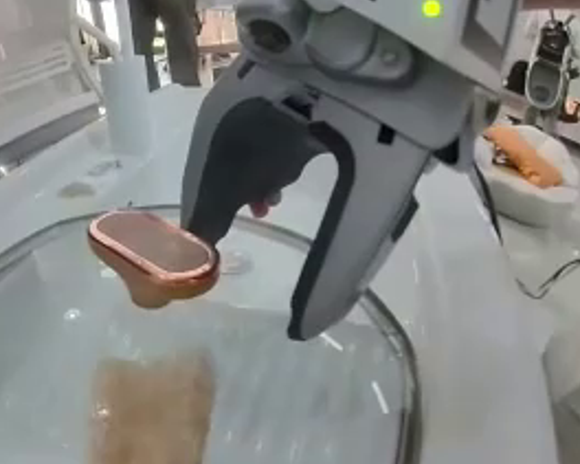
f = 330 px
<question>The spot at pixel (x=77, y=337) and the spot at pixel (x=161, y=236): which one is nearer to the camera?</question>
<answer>The spot at pixel (x=161, y=236).</answer>
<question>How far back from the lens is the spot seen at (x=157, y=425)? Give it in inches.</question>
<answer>3.9 inches.</answer>
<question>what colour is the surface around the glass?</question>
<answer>white</answer>
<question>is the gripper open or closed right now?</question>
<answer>The gripper is open.</answer>
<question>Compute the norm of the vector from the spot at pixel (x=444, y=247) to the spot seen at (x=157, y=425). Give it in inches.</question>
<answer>11.1 inches.</answer>
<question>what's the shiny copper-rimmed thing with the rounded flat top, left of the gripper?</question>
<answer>a knob-style handle</answer>
